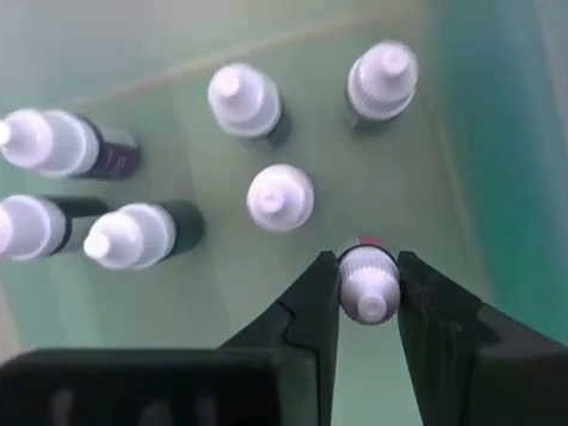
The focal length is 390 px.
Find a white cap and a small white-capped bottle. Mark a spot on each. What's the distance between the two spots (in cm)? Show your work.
White cap: pixel (281, 191), depth ~ 9.3 cm
Small white-capped bottle: pixel (149, 231), depth ~ 9.9 cm
Difference across the image ~ 3.6 cm
Depth difference = 9.9 - 9.3 = 0.6 cm
Straight-line distance = sqrt(difference across the image**2 + depth difference**2) = sqrt(3.6**2 + 0.6**2) = 3.6 cm
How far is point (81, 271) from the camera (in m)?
0.138
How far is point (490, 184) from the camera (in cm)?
13.0
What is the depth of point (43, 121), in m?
0.095
